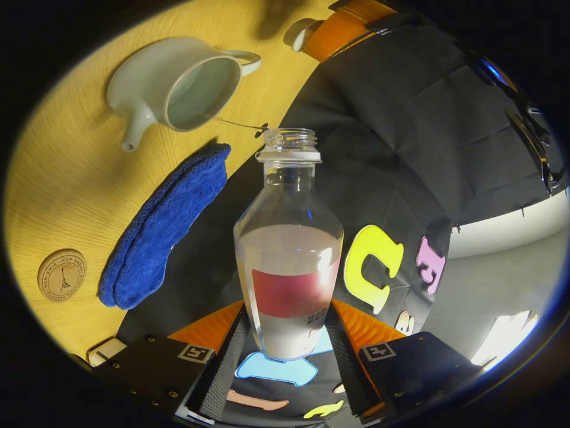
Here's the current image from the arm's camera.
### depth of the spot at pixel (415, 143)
About 63.1 centimetres.

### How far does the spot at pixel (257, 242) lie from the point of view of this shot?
About 8.1 centimetres.

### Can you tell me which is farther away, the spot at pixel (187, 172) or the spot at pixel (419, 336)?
The spot at pixel (187, 172).

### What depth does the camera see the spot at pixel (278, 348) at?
About 9.9 centimetres.

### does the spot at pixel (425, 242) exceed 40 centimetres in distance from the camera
Yes.

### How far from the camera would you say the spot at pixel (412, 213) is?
About 70.4 centimetres.

